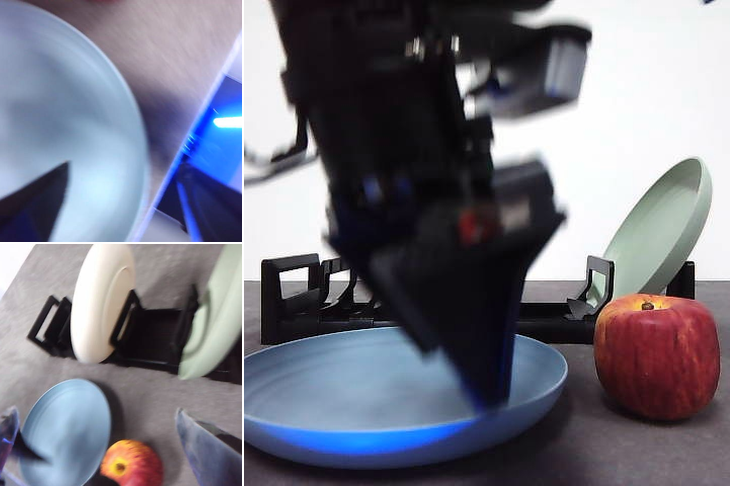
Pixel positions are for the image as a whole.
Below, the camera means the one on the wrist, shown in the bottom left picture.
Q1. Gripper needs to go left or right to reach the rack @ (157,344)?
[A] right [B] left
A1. A

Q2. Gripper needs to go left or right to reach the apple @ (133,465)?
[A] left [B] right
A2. B

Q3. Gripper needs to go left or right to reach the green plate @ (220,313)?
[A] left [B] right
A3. B

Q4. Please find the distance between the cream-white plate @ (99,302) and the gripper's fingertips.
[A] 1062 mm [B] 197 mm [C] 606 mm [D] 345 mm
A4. B

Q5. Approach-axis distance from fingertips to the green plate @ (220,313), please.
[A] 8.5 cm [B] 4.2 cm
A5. A

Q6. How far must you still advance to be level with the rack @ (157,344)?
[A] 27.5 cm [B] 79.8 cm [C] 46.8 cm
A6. A

